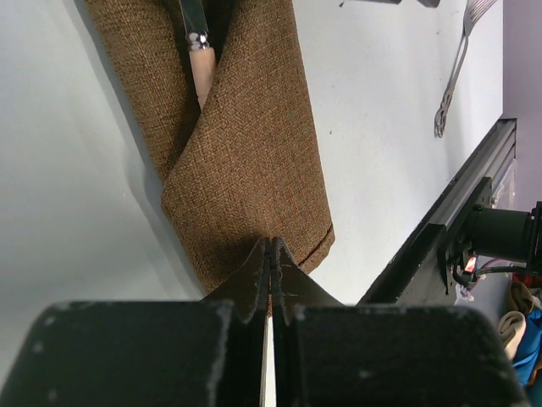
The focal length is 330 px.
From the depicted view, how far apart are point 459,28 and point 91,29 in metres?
0.387

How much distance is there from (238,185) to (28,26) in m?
0.083

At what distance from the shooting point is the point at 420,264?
341 millimetres

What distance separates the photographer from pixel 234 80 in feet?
0.412

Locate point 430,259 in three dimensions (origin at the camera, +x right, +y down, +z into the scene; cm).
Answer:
(17.0, 5.8, 35.8)

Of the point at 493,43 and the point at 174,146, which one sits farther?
the point at 493,43

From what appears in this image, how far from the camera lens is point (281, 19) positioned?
0.453ft

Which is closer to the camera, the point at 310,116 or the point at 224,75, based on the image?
the point at 224,75

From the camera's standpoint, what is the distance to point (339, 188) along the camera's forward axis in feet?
0.742

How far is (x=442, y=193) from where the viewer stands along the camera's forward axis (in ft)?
1.309

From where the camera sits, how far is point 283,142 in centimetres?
15.0

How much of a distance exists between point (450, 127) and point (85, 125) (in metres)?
0.373

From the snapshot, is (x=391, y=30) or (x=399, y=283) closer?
(x=391, y=30)

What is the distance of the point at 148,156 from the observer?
0.128 meters

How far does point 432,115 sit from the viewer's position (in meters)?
0.330

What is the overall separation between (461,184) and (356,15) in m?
0.308

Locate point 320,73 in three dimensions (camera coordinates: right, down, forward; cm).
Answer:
(2.8, -8.0, 20.0)
